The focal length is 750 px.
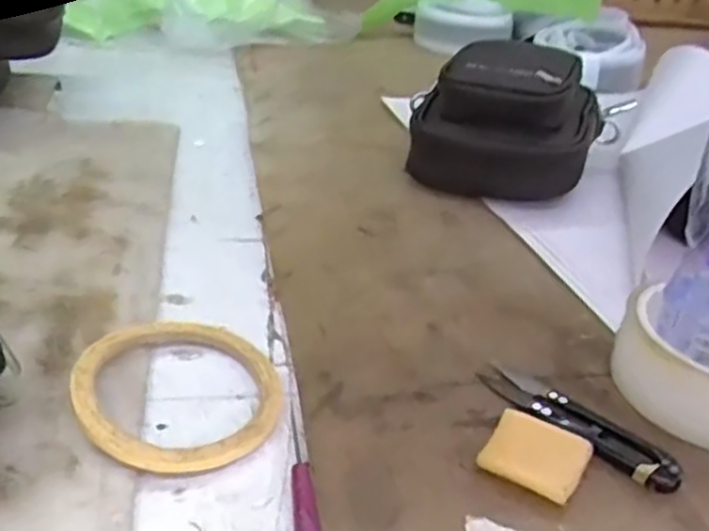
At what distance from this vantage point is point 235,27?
0.818 meters

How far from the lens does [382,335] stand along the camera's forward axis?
0.385 metres

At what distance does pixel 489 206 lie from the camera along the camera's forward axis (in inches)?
20.69

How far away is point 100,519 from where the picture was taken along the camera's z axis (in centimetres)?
28.6

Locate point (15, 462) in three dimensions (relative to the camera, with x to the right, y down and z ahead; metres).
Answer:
(-0.135, 0.078, 0.298)

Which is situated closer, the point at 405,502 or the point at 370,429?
the point at 405,502

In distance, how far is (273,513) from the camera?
30.0cm

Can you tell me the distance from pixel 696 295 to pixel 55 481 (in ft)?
0.967

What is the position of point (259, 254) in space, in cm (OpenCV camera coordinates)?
(-6.0, -0.7, 48.0)

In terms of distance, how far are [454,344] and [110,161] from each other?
0.320 meters

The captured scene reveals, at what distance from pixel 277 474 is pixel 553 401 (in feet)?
0.428

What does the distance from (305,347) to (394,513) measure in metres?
0.116

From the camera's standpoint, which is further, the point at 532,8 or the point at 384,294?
the point at 532,8

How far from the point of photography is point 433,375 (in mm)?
360

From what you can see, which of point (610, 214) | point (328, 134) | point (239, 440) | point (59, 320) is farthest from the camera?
point (328, 134)

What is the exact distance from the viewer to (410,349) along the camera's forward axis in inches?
14.84

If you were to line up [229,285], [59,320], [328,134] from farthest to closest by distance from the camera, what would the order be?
[328,134]
[229,285]
[59,320]

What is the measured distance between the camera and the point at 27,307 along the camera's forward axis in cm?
39.3

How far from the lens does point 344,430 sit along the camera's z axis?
0.331 metres

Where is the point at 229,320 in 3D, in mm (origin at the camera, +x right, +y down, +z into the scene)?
(-69, 30, 417)

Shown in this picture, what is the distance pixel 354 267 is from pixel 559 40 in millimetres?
494

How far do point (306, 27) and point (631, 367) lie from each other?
1.871ft

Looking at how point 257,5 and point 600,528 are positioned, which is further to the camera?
point 257,5
